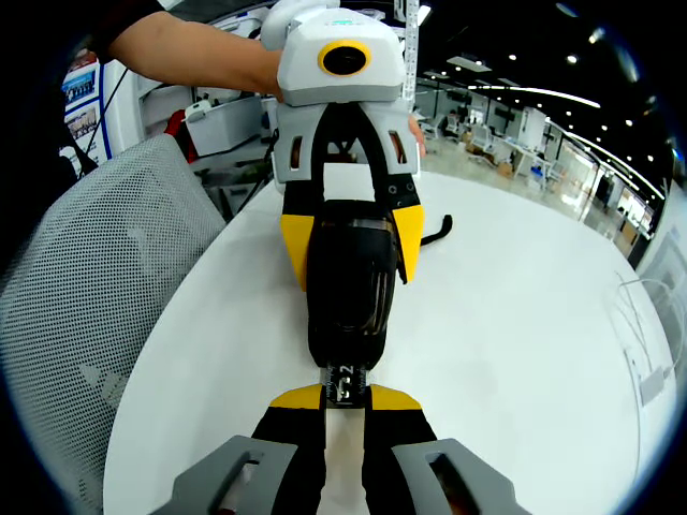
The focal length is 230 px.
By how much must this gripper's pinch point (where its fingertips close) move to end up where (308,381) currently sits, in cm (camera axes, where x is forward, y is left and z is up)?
(0.6, 2.8, -0.7)

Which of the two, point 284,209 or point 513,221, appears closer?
point 284,209

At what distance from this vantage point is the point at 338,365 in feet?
0.40

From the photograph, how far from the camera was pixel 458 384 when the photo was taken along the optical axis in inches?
5.07

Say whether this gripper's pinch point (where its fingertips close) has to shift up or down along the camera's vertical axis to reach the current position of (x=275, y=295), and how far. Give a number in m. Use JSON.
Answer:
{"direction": "up", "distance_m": 0.043}

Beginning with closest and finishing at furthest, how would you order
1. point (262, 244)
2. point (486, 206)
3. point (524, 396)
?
point (524, 396) → point (262, 244) → point (486, 206)

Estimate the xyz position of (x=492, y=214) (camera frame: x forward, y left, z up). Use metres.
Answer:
(0.318, -0.243, 0.099)

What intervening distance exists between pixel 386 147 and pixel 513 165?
4.57 meters

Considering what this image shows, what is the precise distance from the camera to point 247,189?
1160 mm

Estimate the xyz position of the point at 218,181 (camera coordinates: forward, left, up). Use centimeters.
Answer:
(119.9, 82.0, 57.9)

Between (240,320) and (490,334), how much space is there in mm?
202

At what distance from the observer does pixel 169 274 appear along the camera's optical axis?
19.3 centimetres

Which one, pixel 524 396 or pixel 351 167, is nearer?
pixel 524 396

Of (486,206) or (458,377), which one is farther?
(486,206)

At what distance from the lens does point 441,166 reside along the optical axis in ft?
9.08

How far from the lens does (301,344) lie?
0.15 m

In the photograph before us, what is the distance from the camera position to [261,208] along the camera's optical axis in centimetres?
29.0

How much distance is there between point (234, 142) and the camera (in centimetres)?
88.4

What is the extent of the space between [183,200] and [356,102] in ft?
0.73

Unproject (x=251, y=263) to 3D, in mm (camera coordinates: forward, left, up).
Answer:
(209, 94, 9)

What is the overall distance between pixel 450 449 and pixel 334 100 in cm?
18.5

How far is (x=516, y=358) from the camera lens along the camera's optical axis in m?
0.14

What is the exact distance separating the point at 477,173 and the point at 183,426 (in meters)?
3.78

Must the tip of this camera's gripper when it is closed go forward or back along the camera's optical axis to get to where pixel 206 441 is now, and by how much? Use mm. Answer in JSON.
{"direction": "back", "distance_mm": 35}

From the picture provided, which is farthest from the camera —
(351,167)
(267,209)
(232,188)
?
(232,188)

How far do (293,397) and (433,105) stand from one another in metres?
5.59

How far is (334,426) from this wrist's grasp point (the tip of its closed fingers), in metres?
0.03
